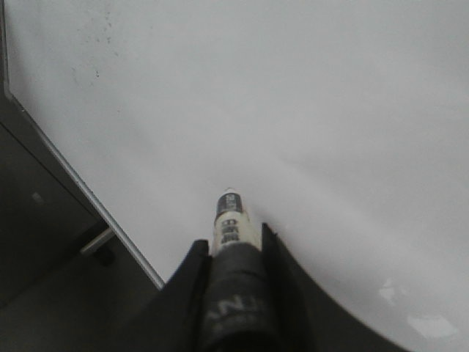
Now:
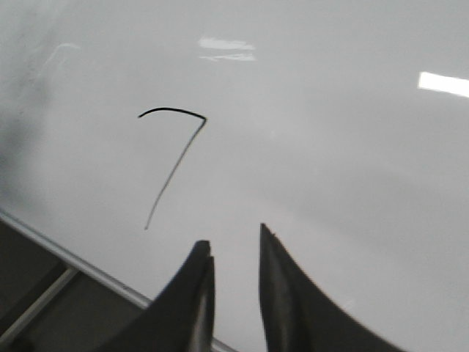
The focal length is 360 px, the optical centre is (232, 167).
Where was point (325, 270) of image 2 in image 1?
out of view
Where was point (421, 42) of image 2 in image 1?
out of view
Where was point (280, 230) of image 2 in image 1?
out of view
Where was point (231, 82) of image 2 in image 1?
[440, 161]
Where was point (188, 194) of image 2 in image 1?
hidden
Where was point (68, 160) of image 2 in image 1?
[148, 157]
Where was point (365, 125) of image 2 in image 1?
out of view
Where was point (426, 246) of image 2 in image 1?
out of view
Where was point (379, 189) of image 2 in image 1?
out of view
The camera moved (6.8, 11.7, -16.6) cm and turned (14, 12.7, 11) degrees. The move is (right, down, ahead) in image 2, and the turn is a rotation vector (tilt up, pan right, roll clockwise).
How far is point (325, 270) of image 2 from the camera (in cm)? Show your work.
Match in image 1: out of view, so can't triangulate
Depth ~ 34.9 cm
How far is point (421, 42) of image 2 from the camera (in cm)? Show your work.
Match in image 1: out of view, so can't triangulate
Depth ~ 28.7 cm
